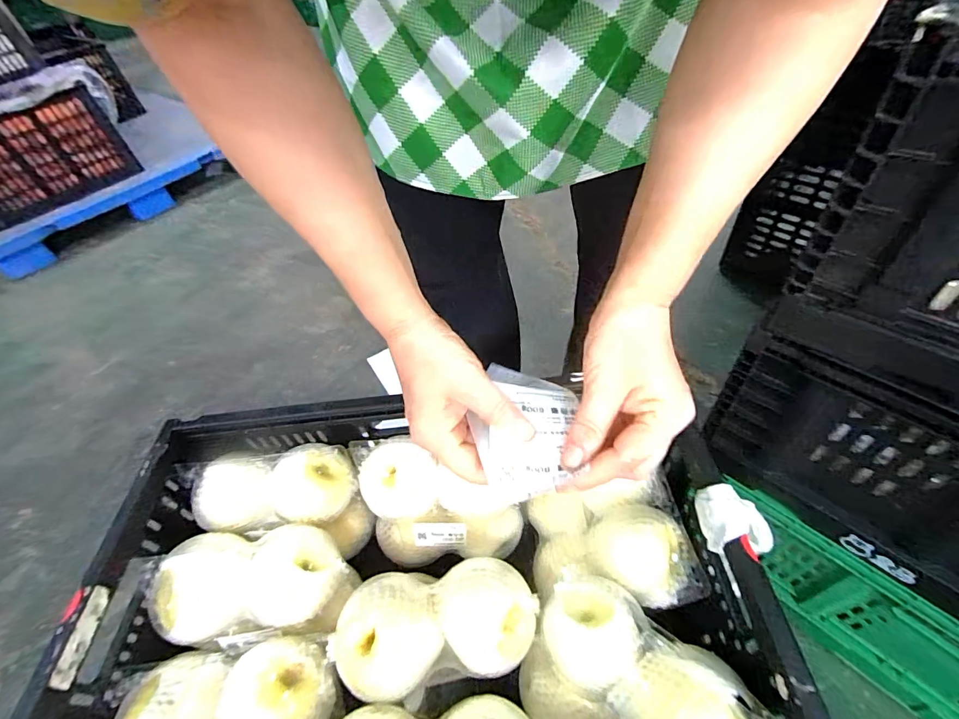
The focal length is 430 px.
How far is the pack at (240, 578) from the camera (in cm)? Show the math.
Edge pixels: (146, 606), (360, 578)
Real span ≈ 22.5 cm
Span in the image = √((360 − 146)² + (606 − 578)²) = 216 px
Depth = focal length × real span / span in the image = 430 × 22.5 / 216 = 44.8 cm
